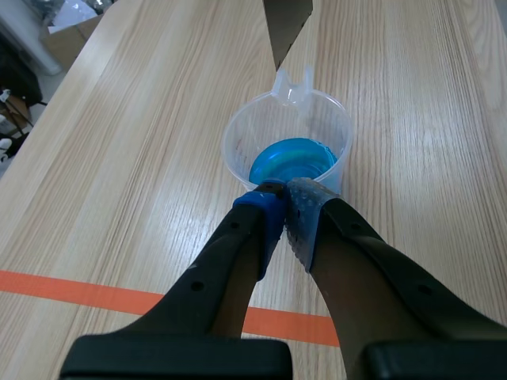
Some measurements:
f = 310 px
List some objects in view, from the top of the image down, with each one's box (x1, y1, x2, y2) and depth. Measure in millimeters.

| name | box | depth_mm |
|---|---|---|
| cardboard box | [40, 15, 102, 70] | 1952 |
| clear plastic cup | [222, 67, 353, 193] | 256 |
| cardboard box | [0, 96, 30, 135] | 1745 |

